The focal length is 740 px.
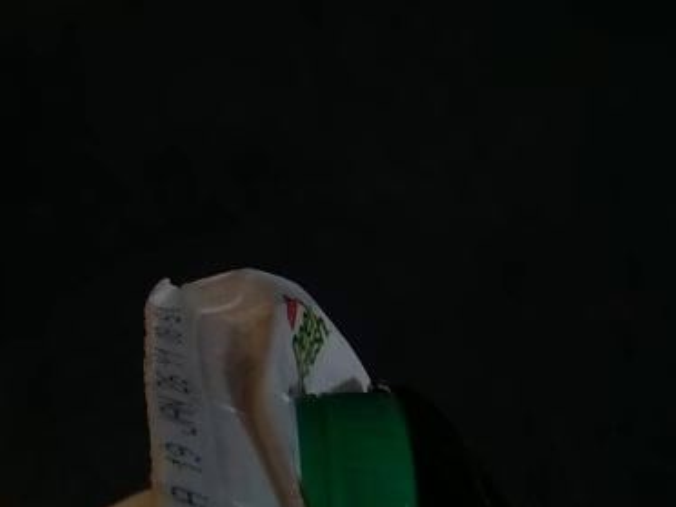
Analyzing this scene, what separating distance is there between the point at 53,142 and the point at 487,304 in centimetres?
30.1

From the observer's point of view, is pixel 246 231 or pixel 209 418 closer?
pixel 209 418

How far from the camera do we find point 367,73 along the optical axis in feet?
1.624

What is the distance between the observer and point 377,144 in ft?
1.617

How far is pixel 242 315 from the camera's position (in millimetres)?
89

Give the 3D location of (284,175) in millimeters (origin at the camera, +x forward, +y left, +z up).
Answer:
(479, 36, 50)

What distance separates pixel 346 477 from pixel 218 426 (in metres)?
0.014

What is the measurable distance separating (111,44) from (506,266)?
0.969 ft

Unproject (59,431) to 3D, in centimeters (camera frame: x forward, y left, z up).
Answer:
(45.2, 17.9, -11.4)

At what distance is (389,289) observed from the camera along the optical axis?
486 mm

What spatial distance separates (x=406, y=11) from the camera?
0.503 m

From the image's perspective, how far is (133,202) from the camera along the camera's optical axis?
0.462 meters

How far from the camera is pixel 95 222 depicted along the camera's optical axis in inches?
18.01

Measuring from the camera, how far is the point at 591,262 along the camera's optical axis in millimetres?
522

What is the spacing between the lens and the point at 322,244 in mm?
480

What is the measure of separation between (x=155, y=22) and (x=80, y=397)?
245mm

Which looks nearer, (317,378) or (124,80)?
(317,378)

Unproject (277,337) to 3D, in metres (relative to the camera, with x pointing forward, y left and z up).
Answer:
(0.086, 0.007, -0.010)

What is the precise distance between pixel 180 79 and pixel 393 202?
15.9cm

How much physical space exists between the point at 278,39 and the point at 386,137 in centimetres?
9.5

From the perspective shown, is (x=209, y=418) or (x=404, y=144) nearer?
(x=209, y=418)
